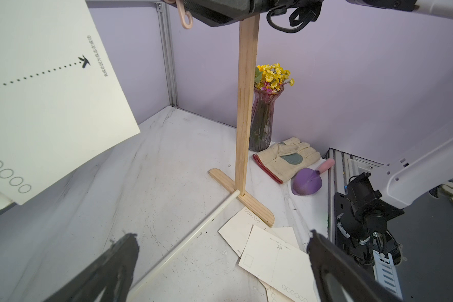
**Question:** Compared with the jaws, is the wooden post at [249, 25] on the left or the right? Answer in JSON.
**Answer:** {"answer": "right"}

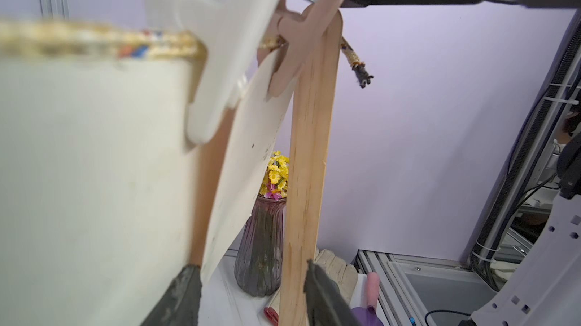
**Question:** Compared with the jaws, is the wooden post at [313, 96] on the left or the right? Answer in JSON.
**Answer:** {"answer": "right"}

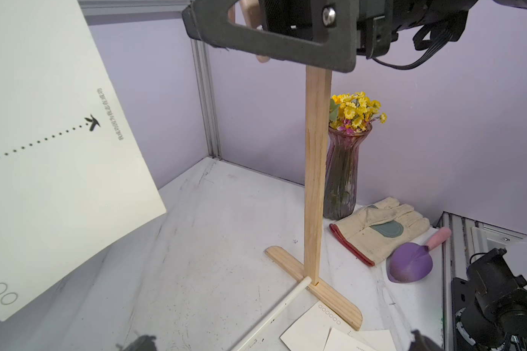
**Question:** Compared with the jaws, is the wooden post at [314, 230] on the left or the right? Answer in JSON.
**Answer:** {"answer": "right"}

